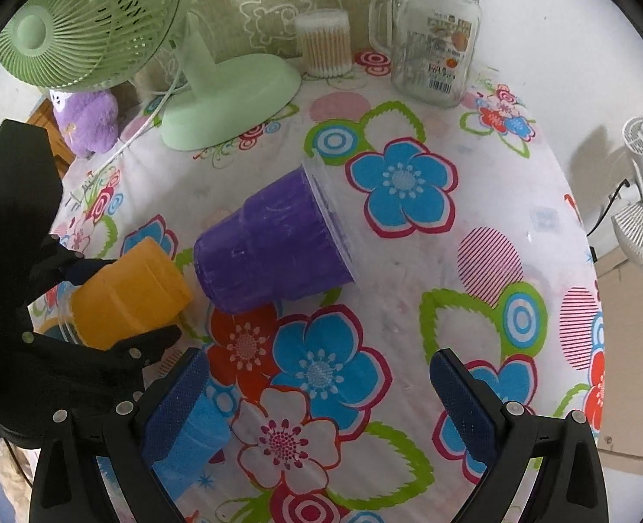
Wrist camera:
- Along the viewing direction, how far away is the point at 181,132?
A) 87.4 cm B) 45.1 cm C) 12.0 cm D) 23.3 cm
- D
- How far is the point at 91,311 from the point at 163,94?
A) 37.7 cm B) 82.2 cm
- A
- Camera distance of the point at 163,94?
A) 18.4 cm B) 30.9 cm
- B
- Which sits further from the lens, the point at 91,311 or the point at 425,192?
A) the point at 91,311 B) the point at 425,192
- B
